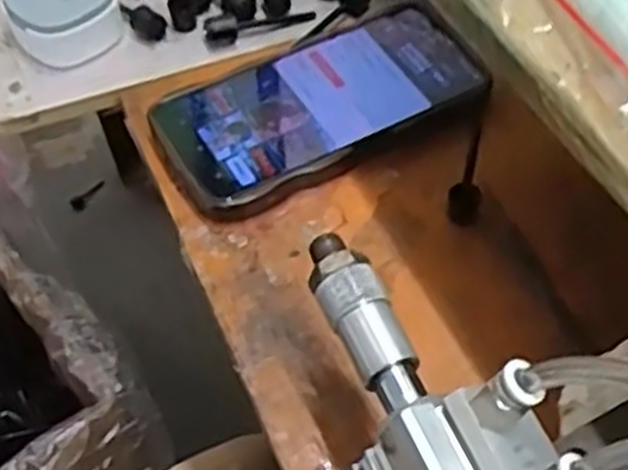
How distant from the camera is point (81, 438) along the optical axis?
0.62m

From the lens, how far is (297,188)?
0.41 metres

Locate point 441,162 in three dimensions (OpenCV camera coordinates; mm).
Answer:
(63, -35, 414)

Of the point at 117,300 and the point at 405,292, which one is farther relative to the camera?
the point at 117,300

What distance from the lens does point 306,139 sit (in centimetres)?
41.7

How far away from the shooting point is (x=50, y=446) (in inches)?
24.25

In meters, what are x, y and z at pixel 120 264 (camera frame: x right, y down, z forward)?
(-0.296, 0.049, 1.328)

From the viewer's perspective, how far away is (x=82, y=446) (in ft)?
2.02

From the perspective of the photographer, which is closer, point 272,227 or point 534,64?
point 534,64

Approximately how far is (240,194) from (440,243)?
9.6cm

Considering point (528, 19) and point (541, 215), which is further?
point (541, 215)

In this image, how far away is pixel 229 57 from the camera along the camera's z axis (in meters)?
0.47

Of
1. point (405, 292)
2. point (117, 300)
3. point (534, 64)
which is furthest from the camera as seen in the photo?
point (117, 300)

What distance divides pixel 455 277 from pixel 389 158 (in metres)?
0.07

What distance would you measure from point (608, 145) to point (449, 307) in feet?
0.46

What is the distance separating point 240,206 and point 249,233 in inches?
0.53

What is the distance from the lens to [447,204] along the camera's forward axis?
397mm

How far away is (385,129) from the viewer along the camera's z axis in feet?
1.39

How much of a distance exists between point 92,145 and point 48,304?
0.76 m

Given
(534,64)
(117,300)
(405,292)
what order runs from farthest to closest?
(117,300) → (405,292) → (534,64)

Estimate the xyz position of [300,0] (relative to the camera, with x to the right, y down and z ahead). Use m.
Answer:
(-0.006, -0.132, 0.497)

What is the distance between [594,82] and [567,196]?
15.9 centimetres

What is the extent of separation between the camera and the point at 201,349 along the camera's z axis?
4.639 ft
